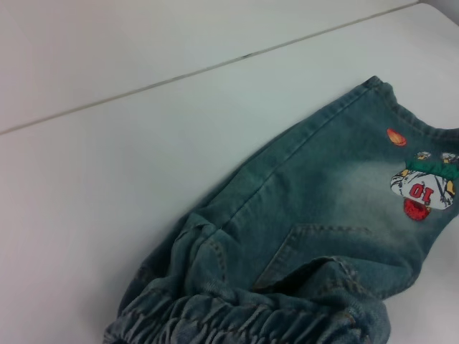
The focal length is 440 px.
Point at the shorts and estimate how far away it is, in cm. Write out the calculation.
Position in the image: (323, 237)
Edges: (210, 192), (387, 298)
Apparent span = √((387 - 210)² + (298 - 192)²) = 206 px
Physical span ≈ 17.6 cm
Distance from the camera = focal length · physical span / apparent span = 440 · 17.6 / 206 = 37.6 cm
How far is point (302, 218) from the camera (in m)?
0.395
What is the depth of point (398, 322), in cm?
37.7
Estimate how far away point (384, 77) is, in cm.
60.2
